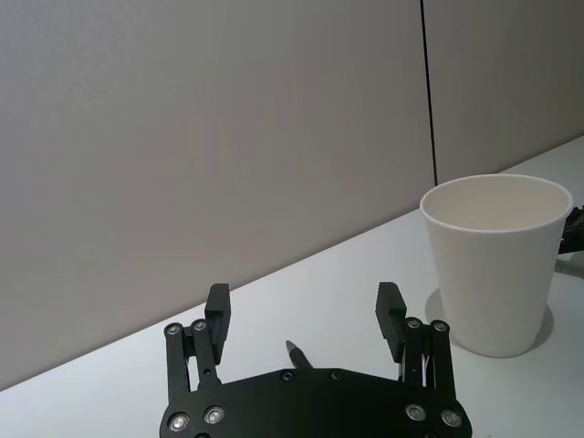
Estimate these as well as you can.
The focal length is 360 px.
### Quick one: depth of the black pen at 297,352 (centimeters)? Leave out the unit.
30.3

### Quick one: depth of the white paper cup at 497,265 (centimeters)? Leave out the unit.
21.1

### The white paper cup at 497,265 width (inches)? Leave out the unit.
3.2

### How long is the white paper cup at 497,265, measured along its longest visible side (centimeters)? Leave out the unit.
12.7

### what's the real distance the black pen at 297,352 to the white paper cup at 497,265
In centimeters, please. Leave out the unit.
17.2

